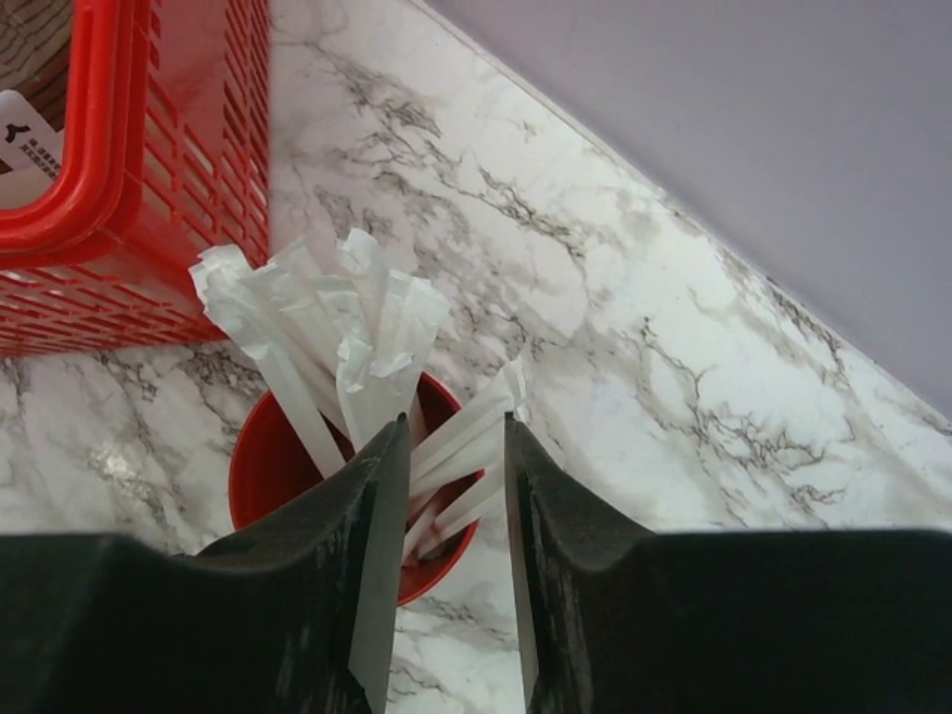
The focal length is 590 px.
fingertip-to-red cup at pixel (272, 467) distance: 15 centimetres.
